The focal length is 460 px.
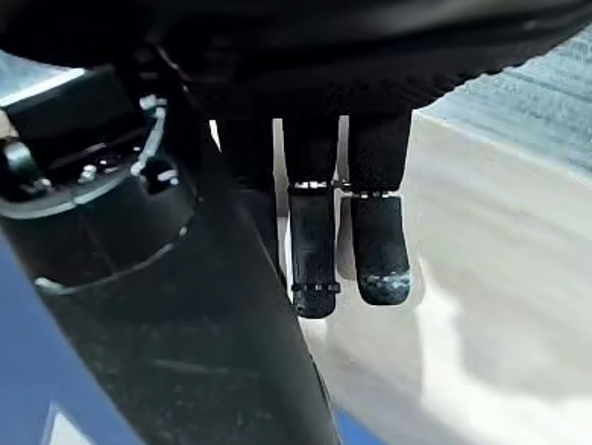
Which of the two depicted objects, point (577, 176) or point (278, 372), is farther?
point (577, 176)

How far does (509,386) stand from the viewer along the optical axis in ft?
0.562

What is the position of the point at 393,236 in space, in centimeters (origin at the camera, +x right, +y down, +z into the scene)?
(3.0, 0.4, 14.1)

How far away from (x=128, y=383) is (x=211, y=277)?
2.0 cm

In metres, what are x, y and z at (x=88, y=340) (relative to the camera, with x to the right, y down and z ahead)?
(-0.028, 0.016, 0.061)

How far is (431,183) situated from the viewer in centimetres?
17.5

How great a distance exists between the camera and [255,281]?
6.5 centimetres

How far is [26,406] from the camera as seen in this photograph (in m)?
0.213

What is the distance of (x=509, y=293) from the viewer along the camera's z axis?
0.550ft

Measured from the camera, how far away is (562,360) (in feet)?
0.532

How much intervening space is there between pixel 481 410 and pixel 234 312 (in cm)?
15.0

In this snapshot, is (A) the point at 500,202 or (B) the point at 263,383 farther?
(A) the point at 500,202

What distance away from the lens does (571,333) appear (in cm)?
16.0

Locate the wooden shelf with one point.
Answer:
[550,307]

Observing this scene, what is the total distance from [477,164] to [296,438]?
126mm

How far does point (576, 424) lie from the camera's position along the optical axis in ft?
0.535

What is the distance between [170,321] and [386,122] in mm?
91
